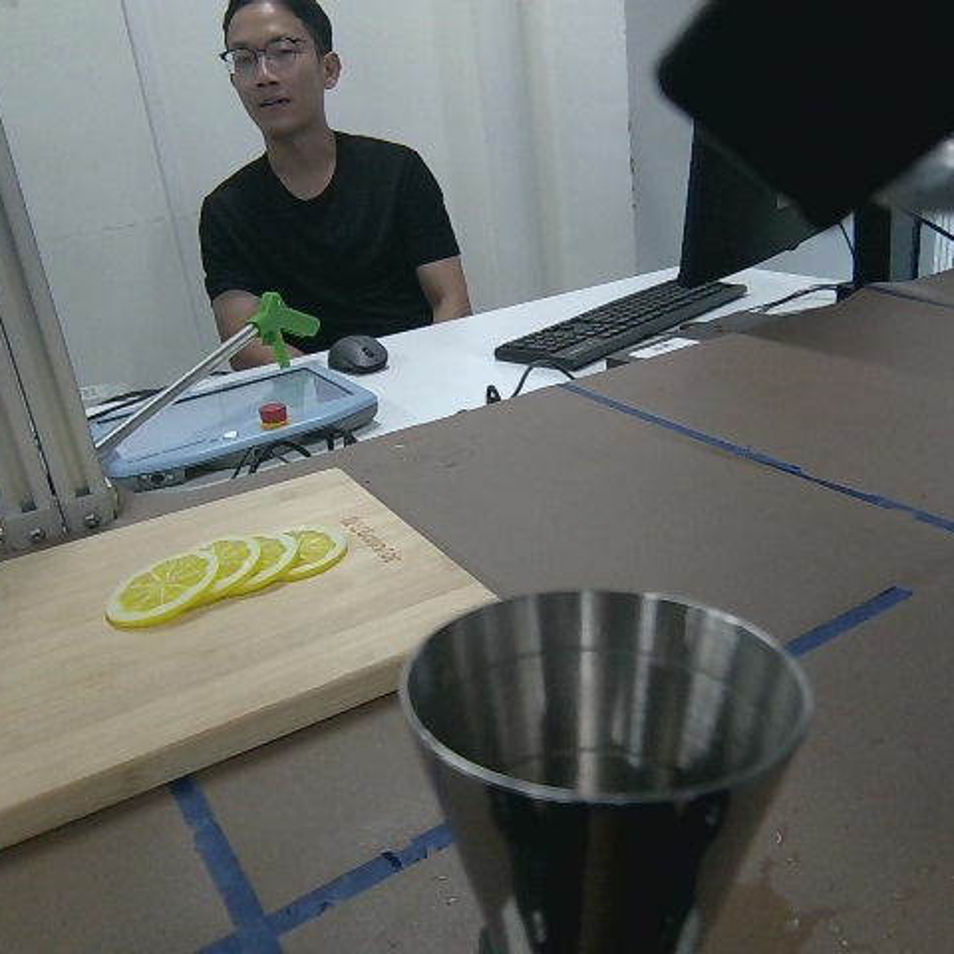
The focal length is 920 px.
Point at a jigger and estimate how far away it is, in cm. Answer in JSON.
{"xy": [609, 736], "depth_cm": 13.6}
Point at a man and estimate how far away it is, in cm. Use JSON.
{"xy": [336, 223], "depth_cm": 170.0}
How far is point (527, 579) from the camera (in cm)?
49.4
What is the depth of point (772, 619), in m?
0.436
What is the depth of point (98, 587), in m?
0.491
